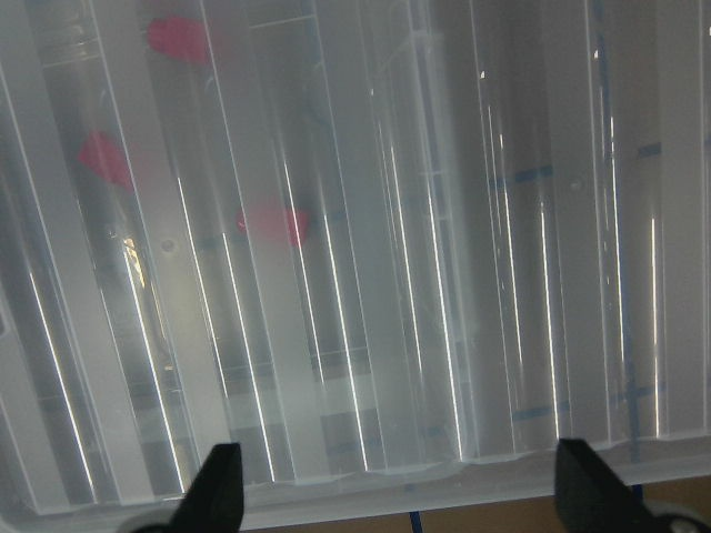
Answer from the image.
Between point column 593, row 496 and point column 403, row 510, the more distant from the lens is point column 403, row 510.
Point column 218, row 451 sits 13.9 cm from the camera.
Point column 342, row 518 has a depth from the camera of 33.8 cm.
